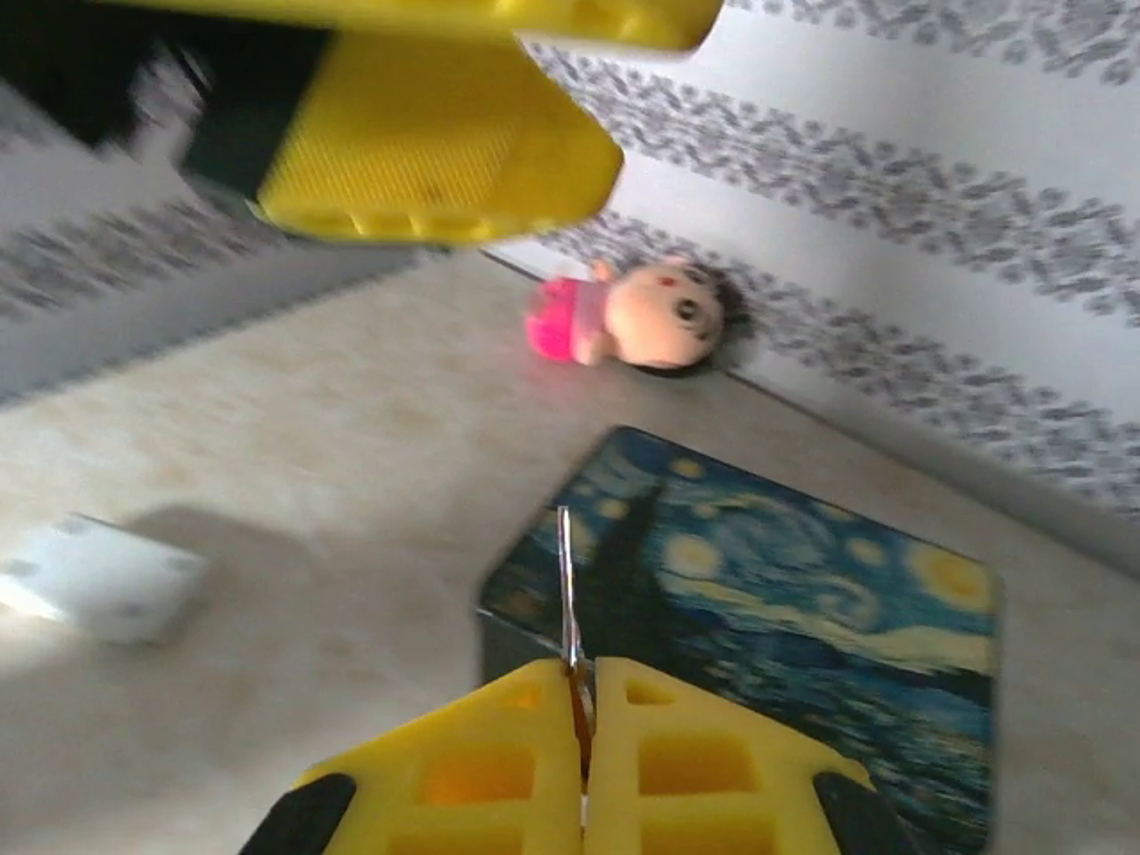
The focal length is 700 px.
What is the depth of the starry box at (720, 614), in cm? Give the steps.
Actual size ≈ 24.1 cm
Endpoints: (518, 538), (991, 716)
Size in the image = √((991 − 518)² + (716 − 538)²) = 505 px
Depth = focal length × actual size ÷ size in the image = 700 × 24.1 ÷ 505 = 33.4 cm
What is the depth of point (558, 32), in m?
0.069
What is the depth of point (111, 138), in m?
0.110
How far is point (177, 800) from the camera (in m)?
0.336
